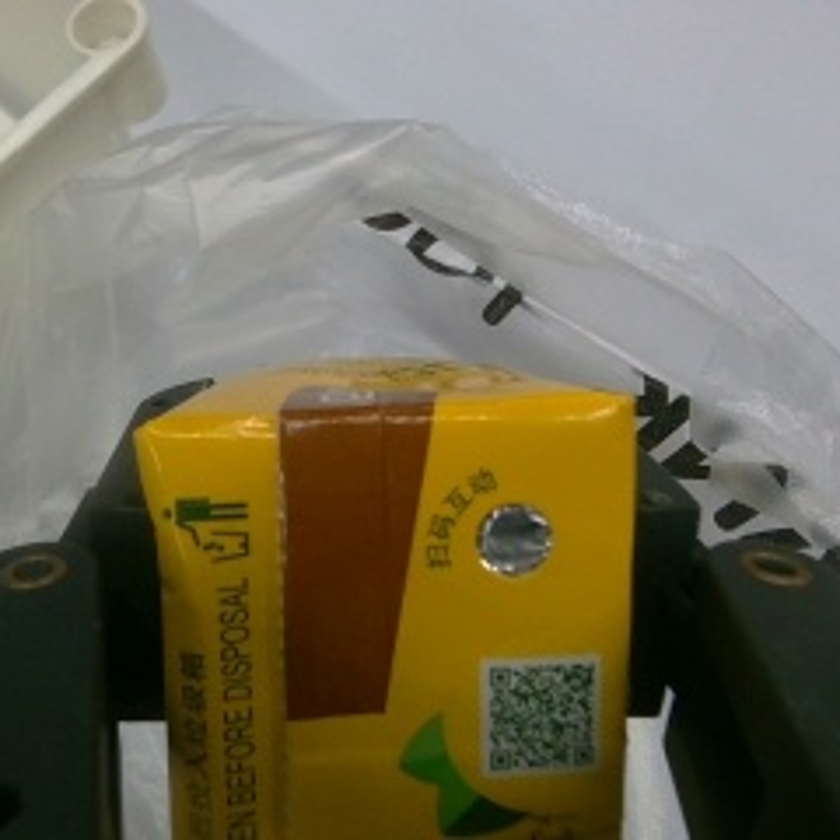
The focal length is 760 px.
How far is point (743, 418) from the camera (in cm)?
17.4
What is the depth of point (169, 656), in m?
0.07
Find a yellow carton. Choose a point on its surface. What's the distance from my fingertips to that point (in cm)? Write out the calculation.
Where the fingertips would meet: pixel (377, 463), depth ≈ 11.2 cm
Yellow carton: pixel (393, 495), depth ≈ 6.8 cm
Forward = object depth - fingertip depth = 6.8 - 11.2 = -4.4 cm
Right of the fingertips ≈ -0.2 cm
Down from the fingertips ≈ 0.0 cm
Total distance = sqrt(forward^2 + right^2 + down^2) = sqrt((-4.4)^2 + (-0.2)^2 + 0.0^2) = 4.4 cm
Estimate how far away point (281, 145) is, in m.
0.15
